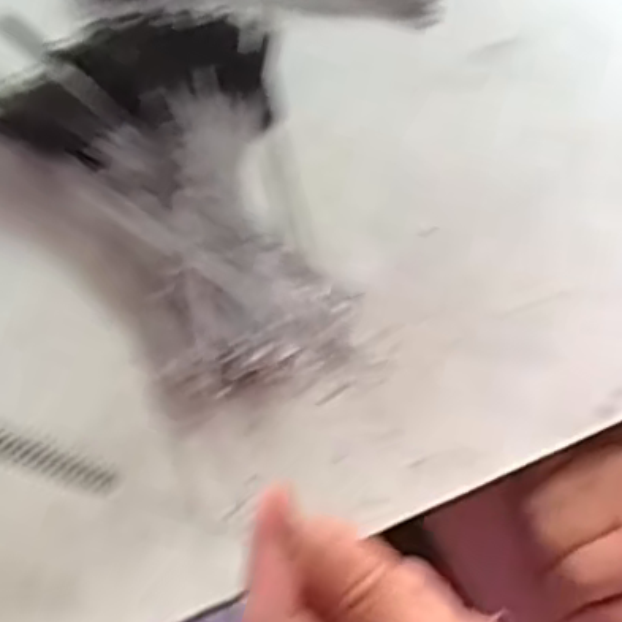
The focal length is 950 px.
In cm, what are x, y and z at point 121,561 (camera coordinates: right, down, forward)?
(-8.1, 10.6, 40.9)

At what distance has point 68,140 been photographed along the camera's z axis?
44.1cm

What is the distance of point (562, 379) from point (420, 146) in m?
0.137

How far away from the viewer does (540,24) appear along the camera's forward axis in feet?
1.581

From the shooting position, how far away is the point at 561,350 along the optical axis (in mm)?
431

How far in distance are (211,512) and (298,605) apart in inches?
4.98

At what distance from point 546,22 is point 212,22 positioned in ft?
0.561

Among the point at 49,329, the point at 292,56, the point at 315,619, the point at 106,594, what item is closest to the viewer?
the point at 315,619

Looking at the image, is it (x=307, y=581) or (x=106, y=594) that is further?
(x=106, y=594)

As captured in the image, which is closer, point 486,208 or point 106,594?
point 106,594

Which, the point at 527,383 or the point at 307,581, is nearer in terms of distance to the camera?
the point at 307,581

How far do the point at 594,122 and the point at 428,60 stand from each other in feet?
0.309

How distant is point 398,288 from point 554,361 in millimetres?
78

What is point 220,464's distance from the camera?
41.8cm

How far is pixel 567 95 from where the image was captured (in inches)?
18.58

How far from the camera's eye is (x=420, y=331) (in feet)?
1.412

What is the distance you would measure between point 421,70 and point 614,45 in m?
0.098

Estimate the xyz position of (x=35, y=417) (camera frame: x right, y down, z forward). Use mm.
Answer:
(-127, 49, 440)

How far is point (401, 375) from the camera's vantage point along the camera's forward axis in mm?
427

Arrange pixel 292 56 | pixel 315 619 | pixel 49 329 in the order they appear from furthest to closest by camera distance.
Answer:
pixel 292 56
pixel 49 329
pixel 315 619

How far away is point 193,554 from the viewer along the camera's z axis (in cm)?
40.5

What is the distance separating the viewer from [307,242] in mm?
452

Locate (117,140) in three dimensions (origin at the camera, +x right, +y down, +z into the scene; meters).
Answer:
(-0.091, -0.081, 0.444)
